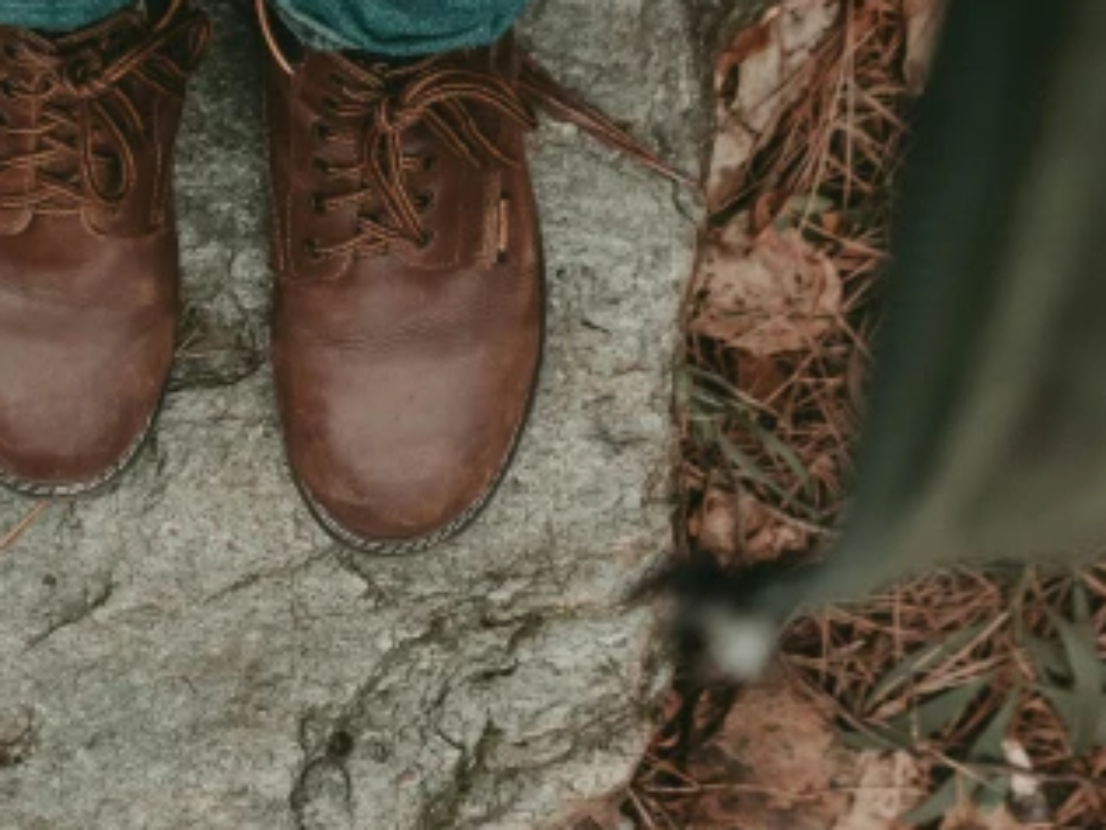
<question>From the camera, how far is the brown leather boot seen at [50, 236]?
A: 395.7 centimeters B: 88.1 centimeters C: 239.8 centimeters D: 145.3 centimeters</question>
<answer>B</answer>
